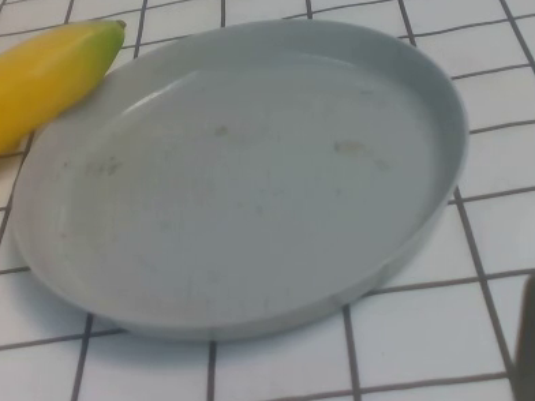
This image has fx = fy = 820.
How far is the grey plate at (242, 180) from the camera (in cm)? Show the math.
Physical span ~ 17.8 cm
Opposite edges: (15, 230), (465, 134)
Apparent span = sqrt((465 - 15)**2 + (230 - 134)**2) = 460 px
Depth = focal length * physical span / apparent span = 820 * 17.8 / 460 = 31.7 cm
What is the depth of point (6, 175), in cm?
37.7
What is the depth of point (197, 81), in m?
0.40
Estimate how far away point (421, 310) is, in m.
0.28
